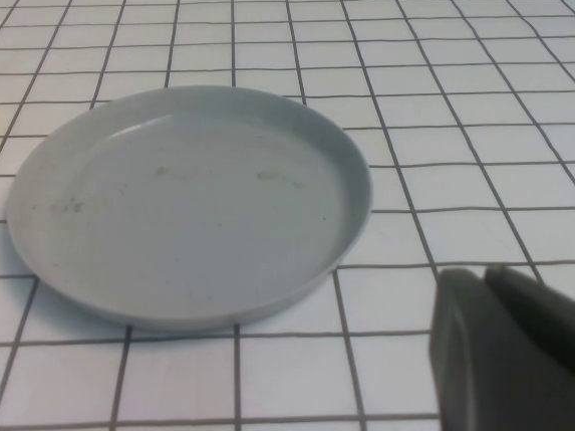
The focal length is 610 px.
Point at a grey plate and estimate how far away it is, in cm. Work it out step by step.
Position in the image: (189, 201)
Edge pixels: (6, 208), (370, 208)
Size in pixels = 370 - 6 = 364 px
Actual size ≈ 18.7 cm
Depth = focal length × actual size / size in pixels = 610 × 18.7 / 364 = 31.3 cm
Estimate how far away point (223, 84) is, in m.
0.441
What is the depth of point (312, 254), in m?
0.310
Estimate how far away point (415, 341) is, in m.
0.274
